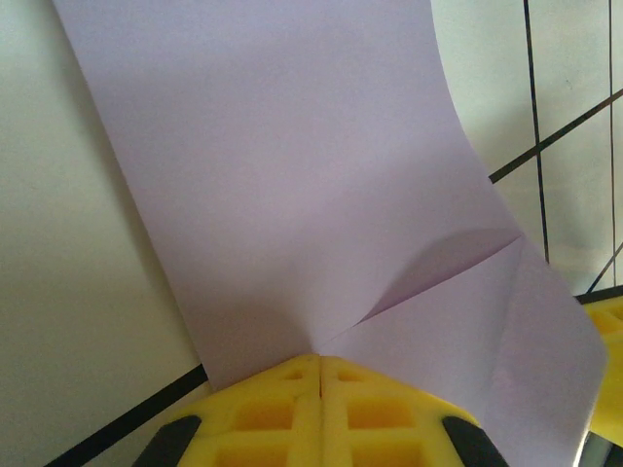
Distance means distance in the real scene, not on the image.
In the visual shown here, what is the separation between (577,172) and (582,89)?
41mm

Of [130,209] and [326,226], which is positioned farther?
[326,226]

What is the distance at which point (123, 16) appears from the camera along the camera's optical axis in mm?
62

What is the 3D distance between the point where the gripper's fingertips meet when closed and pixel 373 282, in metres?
0.029

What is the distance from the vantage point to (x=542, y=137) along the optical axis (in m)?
0.165

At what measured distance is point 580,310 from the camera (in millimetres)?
130

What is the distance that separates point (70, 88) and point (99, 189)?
1.6 centimetres

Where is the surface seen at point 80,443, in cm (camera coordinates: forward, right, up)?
(6.4, -3.9, -3.5)

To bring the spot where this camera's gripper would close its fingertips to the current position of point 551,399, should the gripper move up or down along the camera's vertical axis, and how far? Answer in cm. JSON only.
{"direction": "down", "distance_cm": 2.0}

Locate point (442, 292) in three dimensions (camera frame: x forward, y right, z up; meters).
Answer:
(0.124, 0.043, -0.018)

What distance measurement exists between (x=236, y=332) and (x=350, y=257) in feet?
0.116

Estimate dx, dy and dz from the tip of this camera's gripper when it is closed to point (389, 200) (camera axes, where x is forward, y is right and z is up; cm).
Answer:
(1.3, 2.1, 4.4)

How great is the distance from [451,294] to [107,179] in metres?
0.106

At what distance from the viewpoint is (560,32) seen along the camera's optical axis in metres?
0.167

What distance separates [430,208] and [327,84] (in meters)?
0.052

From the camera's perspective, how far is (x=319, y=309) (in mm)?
94

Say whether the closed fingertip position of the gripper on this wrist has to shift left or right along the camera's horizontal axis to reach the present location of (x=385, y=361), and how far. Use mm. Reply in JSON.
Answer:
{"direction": "right", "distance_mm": 20}

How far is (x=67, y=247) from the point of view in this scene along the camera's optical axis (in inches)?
2.38

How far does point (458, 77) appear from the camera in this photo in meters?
0.122

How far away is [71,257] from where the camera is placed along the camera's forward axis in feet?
0.200

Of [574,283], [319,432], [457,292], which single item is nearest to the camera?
[319,432]

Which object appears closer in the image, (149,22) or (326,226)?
(149,22)

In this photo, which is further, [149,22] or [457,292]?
[457,292]

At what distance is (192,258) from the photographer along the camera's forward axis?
0.073 metres

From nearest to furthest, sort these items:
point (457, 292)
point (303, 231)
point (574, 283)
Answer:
point (303, 231) < point (457, 292) < point (574, 283)

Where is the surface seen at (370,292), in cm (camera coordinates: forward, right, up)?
(10.5, 1.6, -1.5)
